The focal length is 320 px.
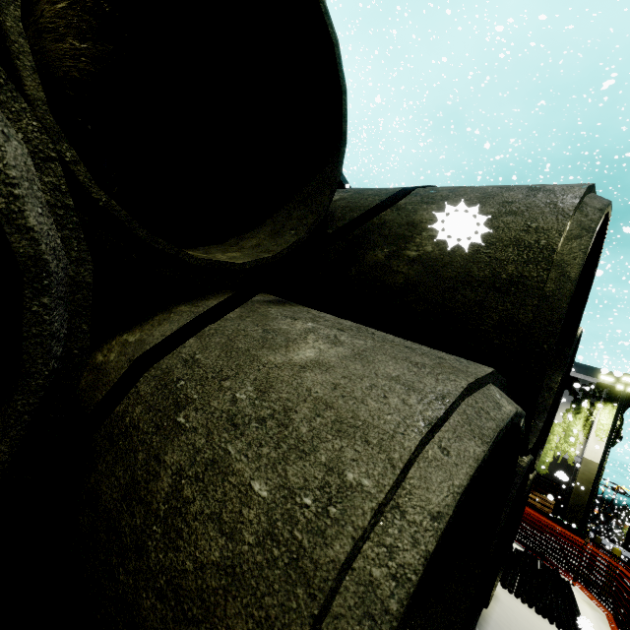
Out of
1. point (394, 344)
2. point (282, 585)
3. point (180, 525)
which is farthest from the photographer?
point (394, 344)

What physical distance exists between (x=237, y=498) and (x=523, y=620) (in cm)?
583

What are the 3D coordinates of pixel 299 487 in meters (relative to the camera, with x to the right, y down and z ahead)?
(-0.04, 0.44, 0.80)

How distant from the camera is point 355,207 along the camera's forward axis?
105 inches

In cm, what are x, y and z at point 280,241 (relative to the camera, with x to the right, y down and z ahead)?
(-26, -54, 230)

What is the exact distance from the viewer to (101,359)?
5.33ft

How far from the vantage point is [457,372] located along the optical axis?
1.12m

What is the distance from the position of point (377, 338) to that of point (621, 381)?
993 inches

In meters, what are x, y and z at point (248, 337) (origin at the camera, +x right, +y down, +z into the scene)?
(-0.30, 0.10, 1.41)

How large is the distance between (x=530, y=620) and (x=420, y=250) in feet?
18.6

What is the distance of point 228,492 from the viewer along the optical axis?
865 mm

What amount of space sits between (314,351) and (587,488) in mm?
26154

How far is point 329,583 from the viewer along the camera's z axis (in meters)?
0.65

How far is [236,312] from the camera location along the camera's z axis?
5.51 feet

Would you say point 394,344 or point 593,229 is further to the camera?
point 593,229

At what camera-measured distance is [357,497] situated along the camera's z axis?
2.45 feet

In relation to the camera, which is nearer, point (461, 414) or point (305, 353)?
point (461, 414)

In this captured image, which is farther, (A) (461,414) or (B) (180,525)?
(A) (461,414)

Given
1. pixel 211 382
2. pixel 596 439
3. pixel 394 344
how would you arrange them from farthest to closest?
pixel 596 439 > pixel 394 344 > pixel 211 382

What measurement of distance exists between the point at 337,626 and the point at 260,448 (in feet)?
1.39

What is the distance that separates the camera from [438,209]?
2.20 m

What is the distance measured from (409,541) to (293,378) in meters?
0.57

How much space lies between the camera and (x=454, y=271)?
6.28 feet
